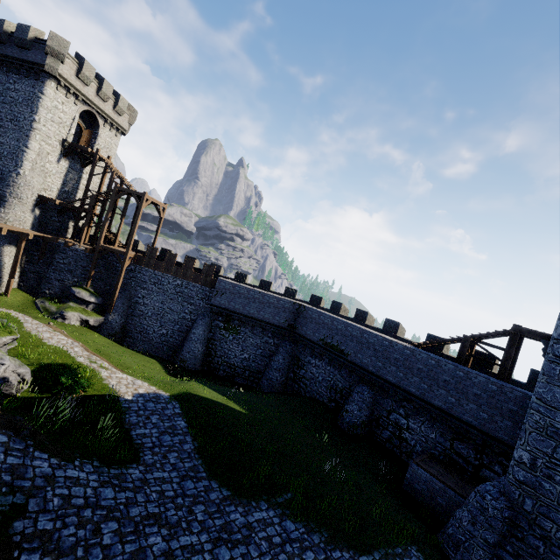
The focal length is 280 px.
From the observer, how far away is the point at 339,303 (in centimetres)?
2769

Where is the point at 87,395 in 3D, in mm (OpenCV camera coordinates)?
(-9469, 5690, 13742)

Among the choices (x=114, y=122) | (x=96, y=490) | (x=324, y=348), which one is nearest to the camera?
(x=96, y=490)

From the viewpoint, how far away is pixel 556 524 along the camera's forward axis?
32.0 feet

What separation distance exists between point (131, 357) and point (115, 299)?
699 centimetres

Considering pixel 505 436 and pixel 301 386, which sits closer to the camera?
pixel 505 436

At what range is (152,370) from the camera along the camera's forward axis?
22.5 metres

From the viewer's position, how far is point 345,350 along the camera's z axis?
2105cm

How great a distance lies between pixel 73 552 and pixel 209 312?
2047 cm

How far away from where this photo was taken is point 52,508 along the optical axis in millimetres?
7387

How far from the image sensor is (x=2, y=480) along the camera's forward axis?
7.25 m

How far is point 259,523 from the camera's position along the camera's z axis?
9.69 meters

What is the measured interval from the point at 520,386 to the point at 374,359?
8166 millimetres

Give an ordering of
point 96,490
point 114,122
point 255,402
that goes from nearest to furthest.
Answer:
point 96,490, point 255,402, point 114,122

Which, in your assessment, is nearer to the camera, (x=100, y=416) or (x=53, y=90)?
(x=100, y=416)

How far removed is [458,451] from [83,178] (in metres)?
40.8

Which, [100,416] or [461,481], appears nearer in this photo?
[100,416]

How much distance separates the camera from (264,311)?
25.9 m

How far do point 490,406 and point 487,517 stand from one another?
5.10 meters

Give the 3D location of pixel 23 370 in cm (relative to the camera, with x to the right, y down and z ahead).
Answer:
(-1066, 376, 1162)

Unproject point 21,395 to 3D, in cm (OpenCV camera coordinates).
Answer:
(-1134, 509, 1228)

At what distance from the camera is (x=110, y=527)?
25.3ft

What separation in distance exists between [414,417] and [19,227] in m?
35.3
